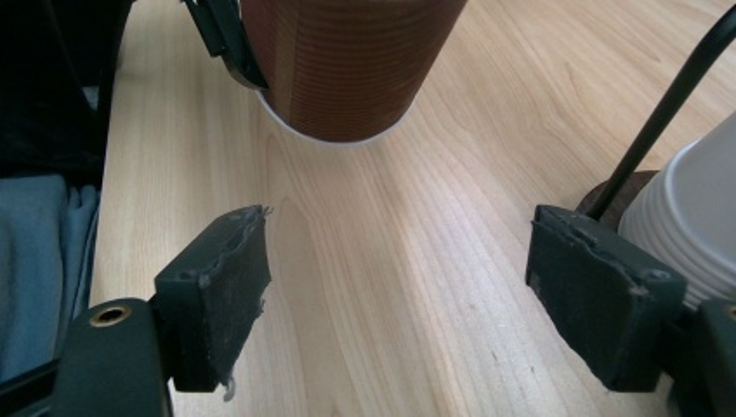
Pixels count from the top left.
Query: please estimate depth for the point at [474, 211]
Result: 22.4 cm
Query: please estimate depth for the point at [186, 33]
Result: 35.9 cm
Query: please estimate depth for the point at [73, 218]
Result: 25.4 cm
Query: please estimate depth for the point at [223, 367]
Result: 7.3 cm
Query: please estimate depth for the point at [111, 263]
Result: 23.4 cm
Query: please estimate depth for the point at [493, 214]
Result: 22.1 cm
